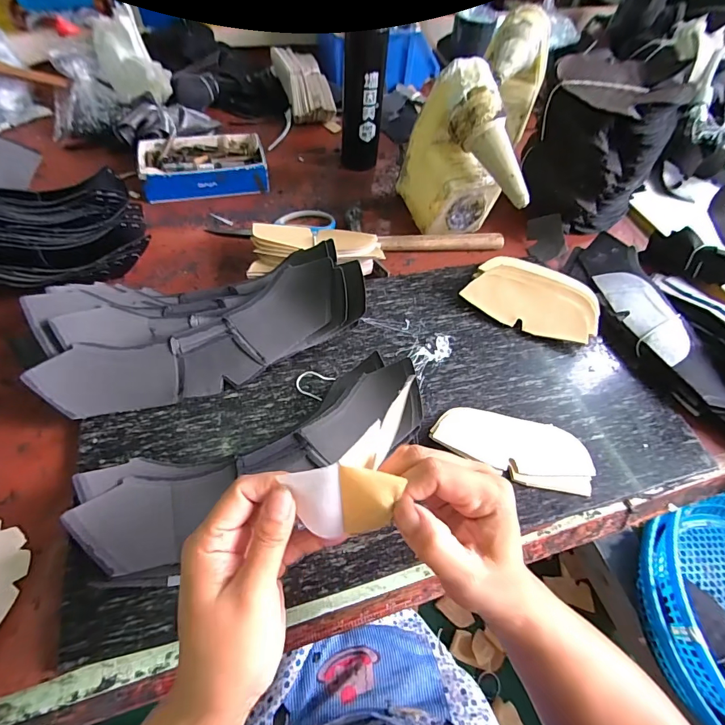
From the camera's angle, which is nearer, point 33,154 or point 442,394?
point 442,394

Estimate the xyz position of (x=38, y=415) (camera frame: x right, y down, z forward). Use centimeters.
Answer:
(-34.7, 5.7, 43.3)

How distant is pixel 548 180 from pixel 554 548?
0.528m

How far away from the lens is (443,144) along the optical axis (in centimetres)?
55.9

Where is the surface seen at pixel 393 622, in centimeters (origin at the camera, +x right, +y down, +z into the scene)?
(4.1, 34.4, 53.6)

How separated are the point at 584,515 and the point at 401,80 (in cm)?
88.9

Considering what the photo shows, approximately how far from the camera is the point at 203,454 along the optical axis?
410 mm

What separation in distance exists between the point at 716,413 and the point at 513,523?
414 mm

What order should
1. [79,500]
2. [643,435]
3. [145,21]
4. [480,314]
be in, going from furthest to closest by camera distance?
[145,21] → [480,314] → [643,435] → [79,500]

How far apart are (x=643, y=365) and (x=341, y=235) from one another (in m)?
0.431

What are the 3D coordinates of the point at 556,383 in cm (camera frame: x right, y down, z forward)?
(23.9, 2.5, 49.8)

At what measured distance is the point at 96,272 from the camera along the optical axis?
0.482m

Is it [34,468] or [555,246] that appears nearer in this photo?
[34,468]

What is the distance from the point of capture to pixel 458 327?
531 millimetres

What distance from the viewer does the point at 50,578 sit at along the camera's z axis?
0.347m

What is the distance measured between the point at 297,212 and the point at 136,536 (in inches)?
19.46

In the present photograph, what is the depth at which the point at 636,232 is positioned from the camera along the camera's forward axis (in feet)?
2.280

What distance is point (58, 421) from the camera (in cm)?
43.2

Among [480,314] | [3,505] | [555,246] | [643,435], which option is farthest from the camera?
[555,246]

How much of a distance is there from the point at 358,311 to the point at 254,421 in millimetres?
167

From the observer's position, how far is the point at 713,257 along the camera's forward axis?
1.966ft

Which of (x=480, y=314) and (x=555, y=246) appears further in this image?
(x=555, y=246)

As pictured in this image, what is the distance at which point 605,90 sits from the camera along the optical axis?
1.874 ft
